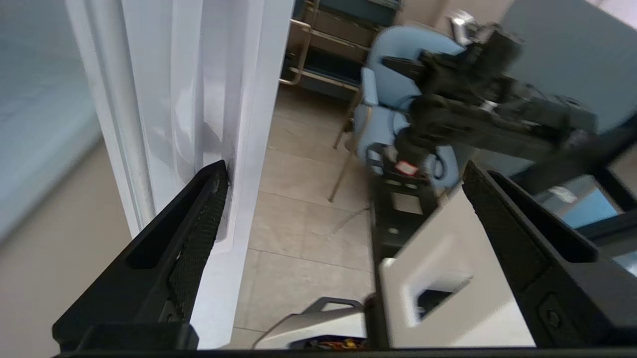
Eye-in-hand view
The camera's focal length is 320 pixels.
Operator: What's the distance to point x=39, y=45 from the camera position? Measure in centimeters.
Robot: around 39.0 centimeters
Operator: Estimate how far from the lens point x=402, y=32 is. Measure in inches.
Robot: around 59.2 inches
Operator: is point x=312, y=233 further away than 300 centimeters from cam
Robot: no
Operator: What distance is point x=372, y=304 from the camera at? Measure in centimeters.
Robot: around 55.4 centimeters
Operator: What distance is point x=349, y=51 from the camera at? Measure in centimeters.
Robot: around 215.6 centimeters
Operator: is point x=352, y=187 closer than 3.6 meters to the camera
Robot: yes
